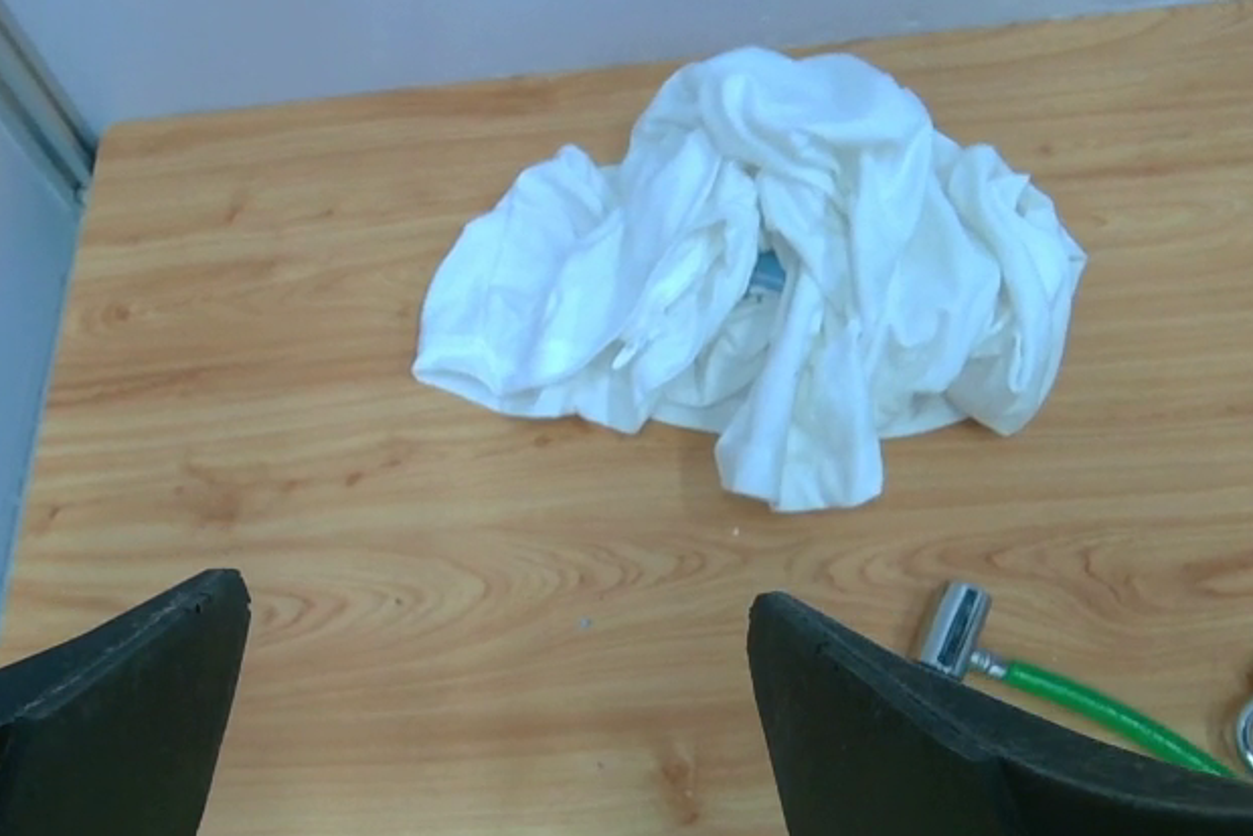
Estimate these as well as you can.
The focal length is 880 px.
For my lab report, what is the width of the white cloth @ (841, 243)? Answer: 7.1 inches.
